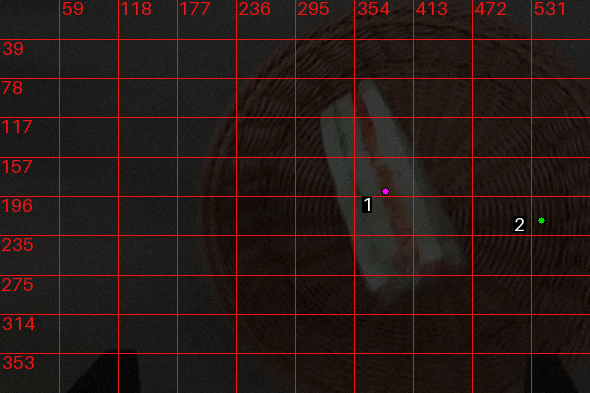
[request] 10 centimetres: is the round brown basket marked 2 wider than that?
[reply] Yes.
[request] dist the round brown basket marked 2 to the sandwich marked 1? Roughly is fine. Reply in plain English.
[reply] Looks like 15 centimetres.
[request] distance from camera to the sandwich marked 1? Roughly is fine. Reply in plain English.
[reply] That's 39 centimetres.
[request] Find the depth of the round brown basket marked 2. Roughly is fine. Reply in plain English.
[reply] Maybe 48 centimetres.
